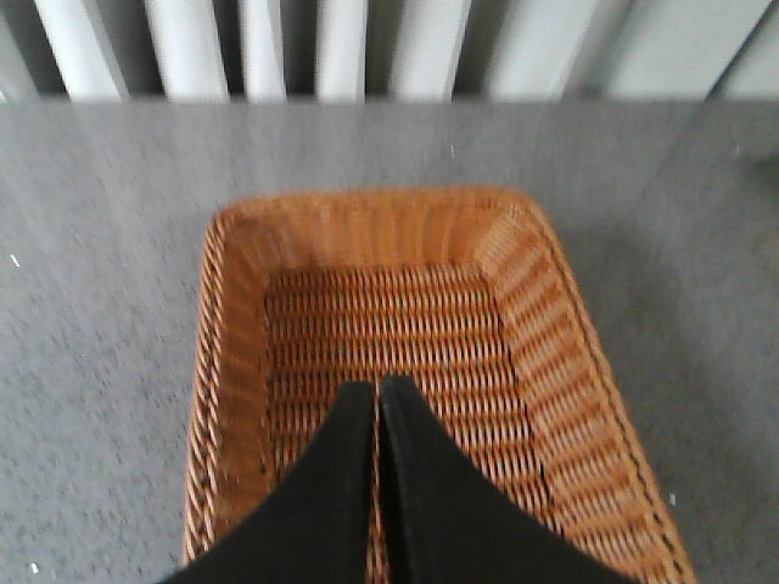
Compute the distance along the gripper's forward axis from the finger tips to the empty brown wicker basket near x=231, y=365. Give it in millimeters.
228 mm
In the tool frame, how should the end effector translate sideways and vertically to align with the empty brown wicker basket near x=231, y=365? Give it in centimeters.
left 9.3 cm, down 11.4 cm
